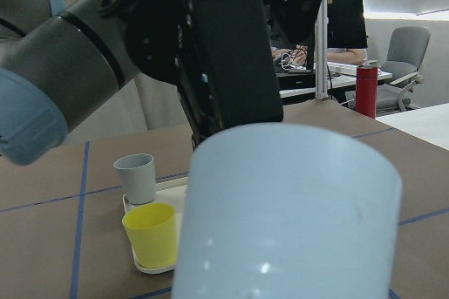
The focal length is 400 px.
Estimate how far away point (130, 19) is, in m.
0.277
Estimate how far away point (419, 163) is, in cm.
87.0
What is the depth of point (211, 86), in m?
0.225
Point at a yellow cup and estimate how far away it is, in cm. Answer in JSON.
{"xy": [148, 224], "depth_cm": 62.3}
